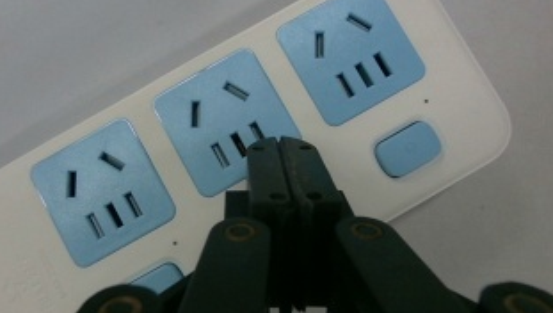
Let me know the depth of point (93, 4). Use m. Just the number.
0.142

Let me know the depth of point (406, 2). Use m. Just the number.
0.119

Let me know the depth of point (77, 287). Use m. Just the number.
0.110

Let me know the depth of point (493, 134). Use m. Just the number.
0.119

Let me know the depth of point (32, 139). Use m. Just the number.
0.139

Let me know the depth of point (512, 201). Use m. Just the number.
0.149

